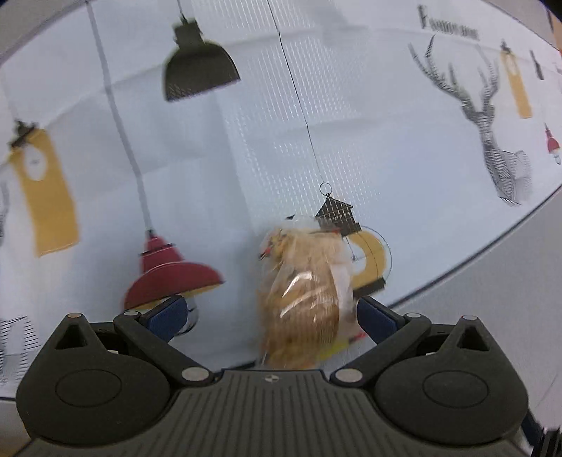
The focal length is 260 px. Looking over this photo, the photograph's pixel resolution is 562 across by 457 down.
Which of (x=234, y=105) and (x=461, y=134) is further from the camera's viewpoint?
(x=461, y=134)

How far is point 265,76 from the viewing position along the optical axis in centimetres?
16.6

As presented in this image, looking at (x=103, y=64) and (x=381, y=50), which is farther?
(x=381, y=50)

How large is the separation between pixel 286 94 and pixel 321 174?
6.6 centimetres

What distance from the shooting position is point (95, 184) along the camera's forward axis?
166mm

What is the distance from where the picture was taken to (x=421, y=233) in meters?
0.187

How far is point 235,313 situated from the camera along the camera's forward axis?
0.164m

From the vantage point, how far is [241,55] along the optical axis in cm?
15.7

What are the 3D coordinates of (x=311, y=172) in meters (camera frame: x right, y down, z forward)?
(0.027, -0.046, 0.187)

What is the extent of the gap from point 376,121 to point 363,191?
6.1cm

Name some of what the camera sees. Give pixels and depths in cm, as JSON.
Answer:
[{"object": "printed cloth", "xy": [246, 141], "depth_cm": 17.7}]

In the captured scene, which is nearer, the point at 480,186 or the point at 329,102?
the point at 329,102

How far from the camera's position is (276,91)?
0.563ft

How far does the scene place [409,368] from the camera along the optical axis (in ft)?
0.183

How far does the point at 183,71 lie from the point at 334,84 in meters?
0.115

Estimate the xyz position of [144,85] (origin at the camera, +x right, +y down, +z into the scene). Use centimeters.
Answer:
(-9.4, -10.8, 15.1)

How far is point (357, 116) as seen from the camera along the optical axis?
18.5 cm

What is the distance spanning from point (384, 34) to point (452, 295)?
0.755 ft
